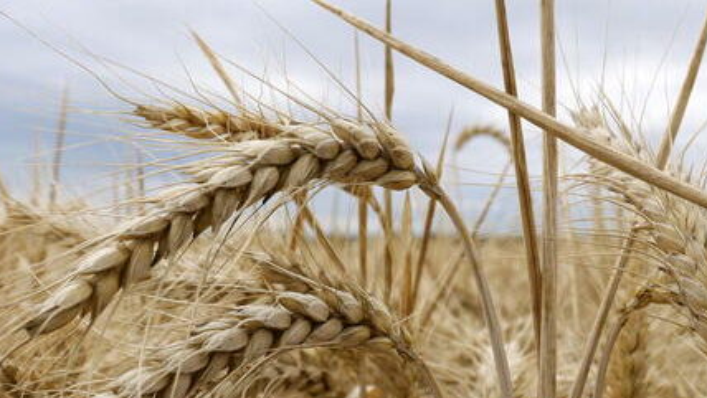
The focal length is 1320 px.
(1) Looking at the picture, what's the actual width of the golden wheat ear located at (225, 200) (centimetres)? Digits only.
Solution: 1.2
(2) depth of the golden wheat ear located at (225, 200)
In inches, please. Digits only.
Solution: 10.4
